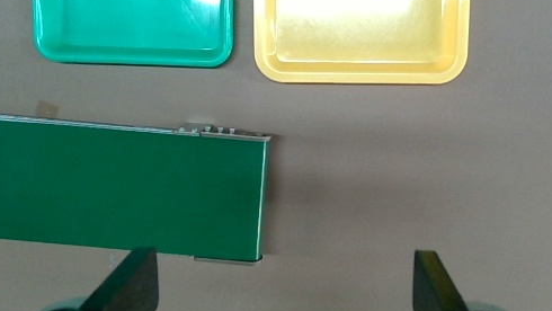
State whether the long dark-green conveyor belt at (91, 185) appears left or right of the gripper.
Answer:
left
how far away is the long dark-green conveyor belt at (91, 185) from the camera in this shot
Answer in cm. Leave out the unit.
Answer:
52.2
